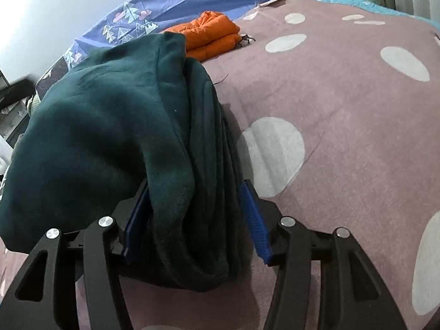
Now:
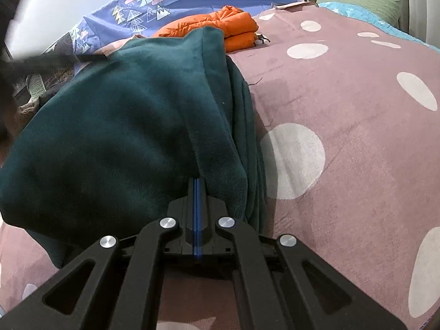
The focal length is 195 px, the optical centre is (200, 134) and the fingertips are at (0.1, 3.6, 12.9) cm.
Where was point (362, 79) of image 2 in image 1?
[343, 61]
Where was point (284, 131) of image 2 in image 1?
[261, 126]
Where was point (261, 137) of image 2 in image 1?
[238, 136]
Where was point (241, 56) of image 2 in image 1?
[222, 59]
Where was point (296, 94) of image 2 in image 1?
[274, 87]
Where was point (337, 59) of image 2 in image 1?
[316, 45]
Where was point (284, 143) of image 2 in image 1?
[261, 138]
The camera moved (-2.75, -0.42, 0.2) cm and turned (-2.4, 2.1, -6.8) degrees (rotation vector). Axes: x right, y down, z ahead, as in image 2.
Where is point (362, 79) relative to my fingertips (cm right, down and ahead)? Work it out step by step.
Same point in image 1: (343, 61)
Lens distortion: too large to triangulate
Estimated depth ≈ 15.7 cm
Right of the camera ≈ 18.3 cm
Down from the camera ≈ -6.3 cm
From the fingertips = (right, down, depth) - fingertips = (18.3, -6.3, 15.7) - (0.1, 3.6, 12.9) = (18.2, -9.9, 2.8) cm
Between the fingers? no
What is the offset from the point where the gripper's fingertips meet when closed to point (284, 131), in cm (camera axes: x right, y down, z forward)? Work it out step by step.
Same point in image 1: (261, 126)
Lens distortion: too large to triangulate
Estimated depth ≈ 16.5 cm
Right of the camera ≈ 7.5 cm
Down from the camera ≈ -0.3 cm
From the fingertips = (right, down, depth) - fingertips = (7.5, -0.3, 16.5) - (0.1, 3.6, 12.9) = (7.4, -3.9, 3.6) cm
Between the fingers? no
